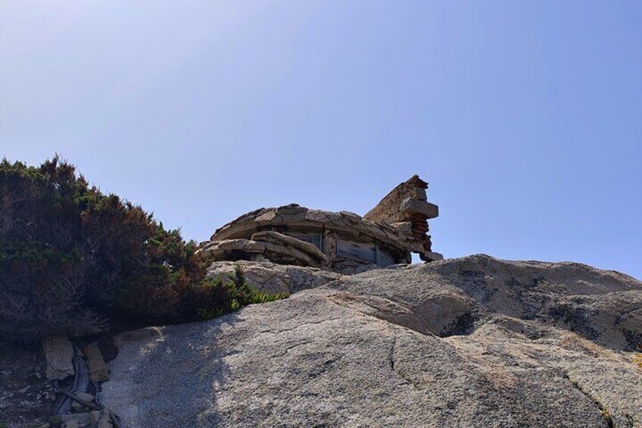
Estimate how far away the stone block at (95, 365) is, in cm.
637.9
